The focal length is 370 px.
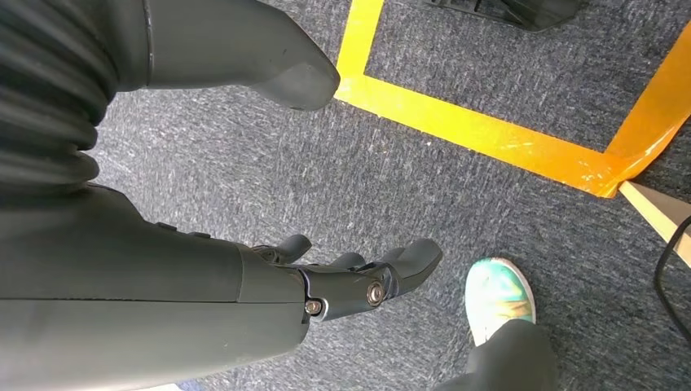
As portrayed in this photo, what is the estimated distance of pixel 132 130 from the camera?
83.4cm

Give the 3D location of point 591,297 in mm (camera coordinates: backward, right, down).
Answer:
(-481, 327, 139)

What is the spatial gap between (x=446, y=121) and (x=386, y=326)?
0.355m

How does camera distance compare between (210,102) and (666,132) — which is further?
(210,102)

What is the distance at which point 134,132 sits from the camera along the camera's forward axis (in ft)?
2.727

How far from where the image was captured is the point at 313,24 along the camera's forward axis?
60.7 cm

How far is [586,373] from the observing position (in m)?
0.497

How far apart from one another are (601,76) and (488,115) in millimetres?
135

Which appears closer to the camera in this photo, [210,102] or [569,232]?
[569,232]

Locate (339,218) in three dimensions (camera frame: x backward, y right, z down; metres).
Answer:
(-0.633, -0.011, 0.043)

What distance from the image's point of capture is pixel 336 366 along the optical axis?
68.1cm

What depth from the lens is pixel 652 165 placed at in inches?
16.93

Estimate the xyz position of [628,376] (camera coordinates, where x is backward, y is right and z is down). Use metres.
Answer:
(-0.474, 0.371, 0.241)

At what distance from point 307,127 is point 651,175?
19.16 inches

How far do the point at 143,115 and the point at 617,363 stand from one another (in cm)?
96.4

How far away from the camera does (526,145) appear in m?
0.489

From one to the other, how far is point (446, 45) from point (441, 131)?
12.2 cm

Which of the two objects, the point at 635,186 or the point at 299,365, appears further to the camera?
the point at 299,365

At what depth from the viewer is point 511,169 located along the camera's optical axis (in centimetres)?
50.4

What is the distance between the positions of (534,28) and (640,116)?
0.164 m

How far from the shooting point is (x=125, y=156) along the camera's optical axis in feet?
2.808
